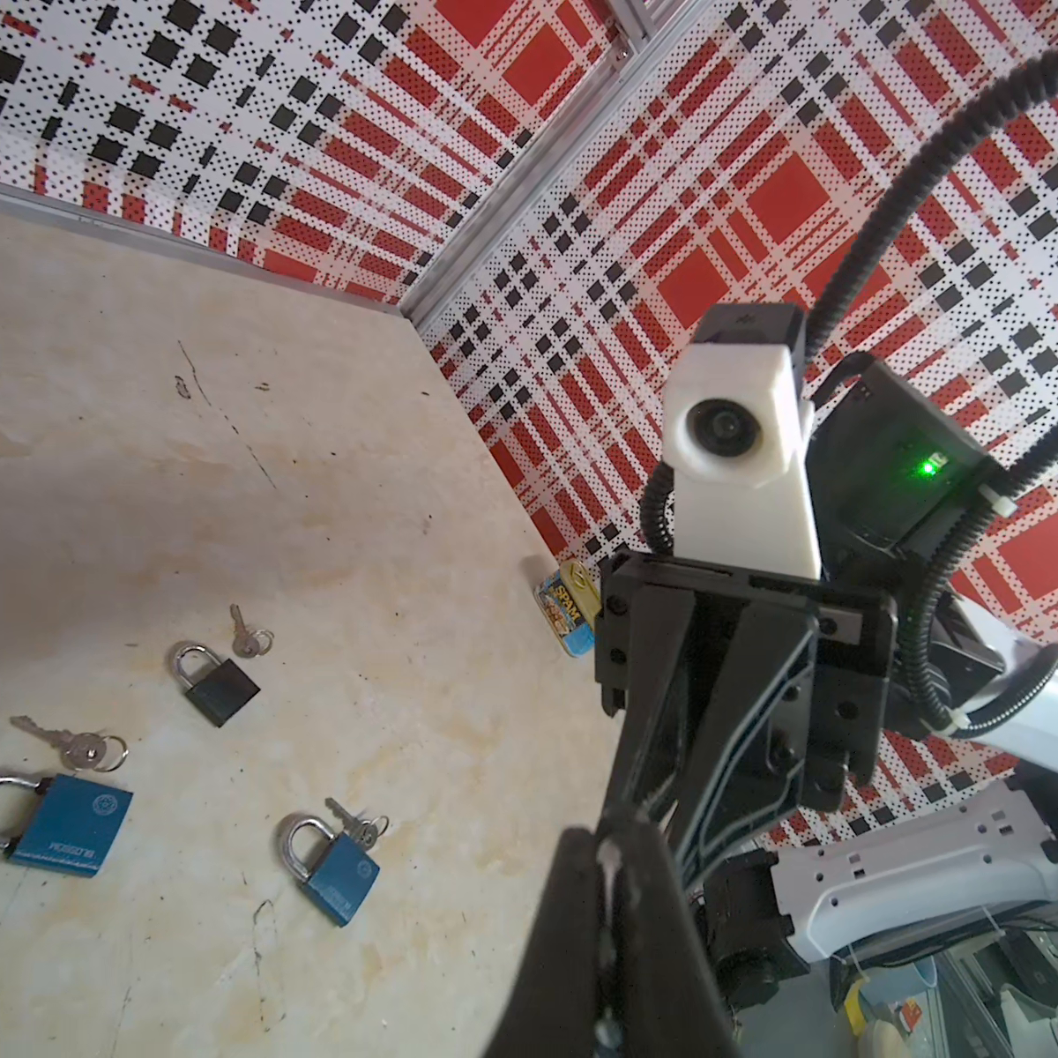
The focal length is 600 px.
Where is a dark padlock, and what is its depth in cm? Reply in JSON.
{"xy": [223, 689], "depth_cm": 37.3}
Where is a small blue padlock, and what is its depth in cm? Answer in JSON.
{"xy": [64, 843], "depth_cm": 27.8}
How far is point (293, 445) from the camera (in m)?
0.54
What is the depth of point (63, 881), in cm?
28.1
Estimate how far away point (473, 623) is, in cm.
60.3
